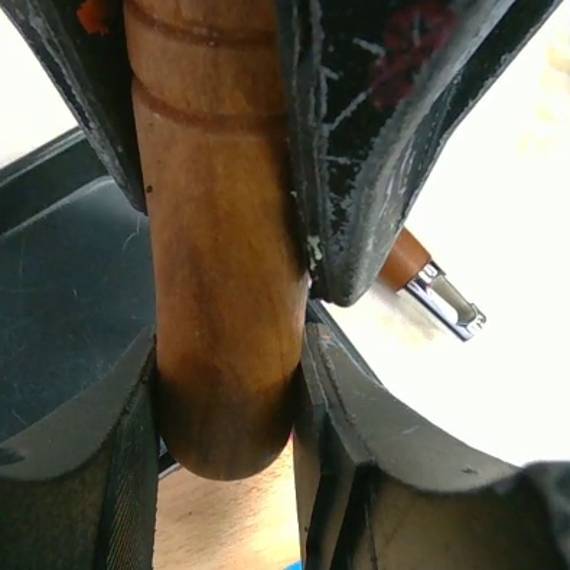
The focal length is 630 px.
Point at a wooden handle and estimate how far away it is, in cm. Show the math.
Pixel: (409, 259)
Edges: (380, 281), (419, 242)
Apparent size = √((419 - 380)² + (281 - 242)²) = 55 px
Actual size ≈ 2.3 cm
Depth = focal length × actual size / apparent size = 630 × 2.3 / 55 = 26.3 cm
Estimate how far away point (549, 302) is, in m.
0.303
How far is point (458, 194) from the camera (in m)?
0.308
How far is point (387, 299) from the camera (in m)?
0.282
